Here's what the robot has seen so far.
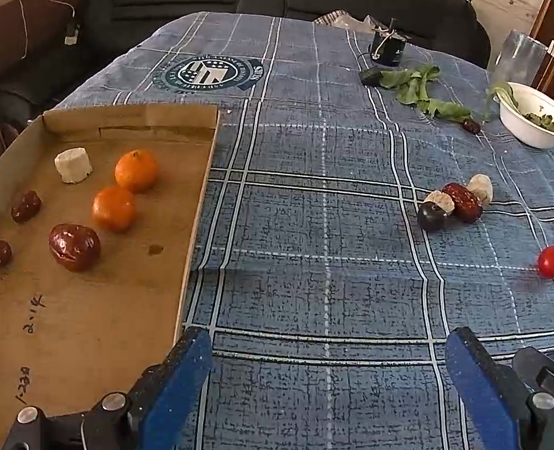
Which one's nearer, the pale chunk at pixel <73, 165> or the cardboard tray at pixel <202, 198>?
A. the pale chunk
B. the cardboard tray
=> B
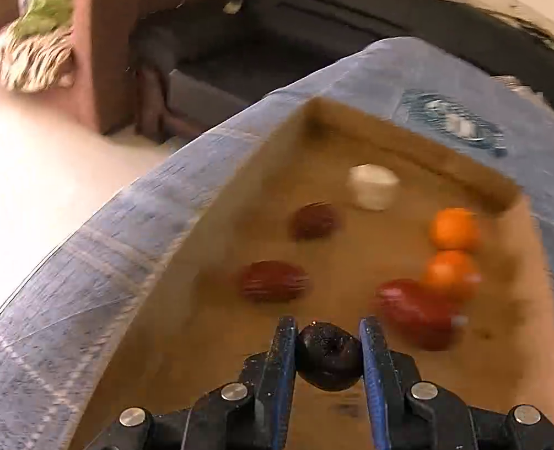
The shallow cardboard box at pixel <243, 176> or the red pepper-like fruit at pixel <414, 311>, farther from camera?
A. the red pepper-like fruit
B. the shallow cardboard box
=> B
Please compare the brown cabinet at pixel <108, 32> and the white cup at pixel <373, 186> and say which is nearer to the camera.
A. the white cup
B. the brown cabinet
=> A
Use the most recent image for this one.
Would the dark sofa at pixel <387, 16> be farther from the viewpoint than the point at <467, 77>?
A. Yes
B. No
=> A
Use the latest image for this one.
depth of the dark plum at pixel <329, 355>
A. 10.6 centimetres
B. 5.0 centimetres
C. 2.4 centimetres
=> A
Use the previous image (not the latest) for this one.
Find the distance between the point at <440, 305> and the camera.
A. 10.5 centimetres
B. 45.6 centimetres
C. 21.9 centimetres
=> C
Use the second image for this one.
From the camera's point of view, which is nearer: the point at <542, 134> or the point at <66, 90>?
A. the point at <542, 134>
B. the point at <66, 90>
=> A
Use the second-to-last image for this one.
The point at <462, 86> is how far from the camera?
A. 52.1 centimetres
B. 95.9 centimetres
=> A
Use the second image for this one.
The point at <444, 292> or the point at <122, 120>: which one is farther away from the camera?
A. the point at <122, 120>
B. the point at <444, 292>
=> A
